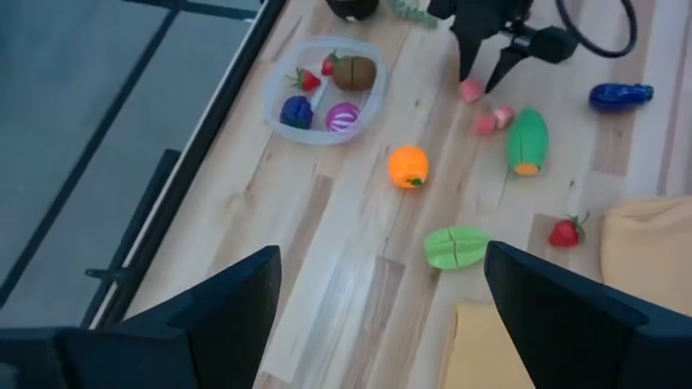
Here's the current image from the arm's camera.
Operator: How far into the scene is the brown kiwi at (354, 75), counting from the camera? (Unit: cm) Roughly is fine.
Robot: Its depth is about 50 centimetres.
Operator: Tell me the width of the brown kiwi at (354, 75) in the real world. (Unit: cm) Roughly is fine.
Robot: Around 6 centimetres, I'd say.
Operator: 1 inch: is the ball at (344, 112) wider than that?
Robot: yes
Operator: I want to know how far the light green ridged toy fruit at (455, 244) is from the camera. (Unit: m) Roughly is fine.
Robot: That's 0.41 metres.
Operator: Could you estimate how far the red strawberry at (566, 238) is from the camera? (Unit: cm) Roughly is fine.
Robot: Roughly 40 centimetres.
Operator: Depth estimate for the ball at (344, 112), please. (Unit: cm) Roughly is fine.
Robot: Roughly 48 centimetres.
